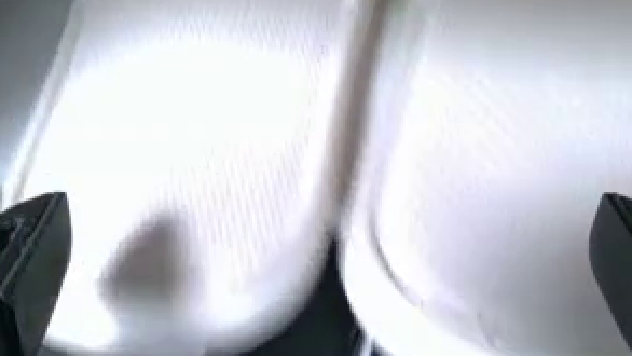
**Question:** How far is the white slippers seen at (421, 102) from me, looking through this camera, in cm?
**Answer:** ~16.4 centimeters.

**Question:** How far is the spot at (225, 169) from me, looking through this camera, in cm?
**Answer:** ~15.7 centimeters.

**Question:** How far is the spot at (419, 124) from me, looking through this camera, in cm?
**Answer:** ~16.0 centimeters.

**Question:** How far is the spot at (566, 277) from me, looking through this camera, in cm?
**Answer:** ~13.9 centimeters.

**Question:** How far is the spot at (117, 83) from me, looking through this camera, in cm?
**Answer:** ~17.1 centimeters.

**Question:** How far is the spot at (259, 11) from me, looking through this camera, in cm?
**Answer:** ~18.8 centimeters.

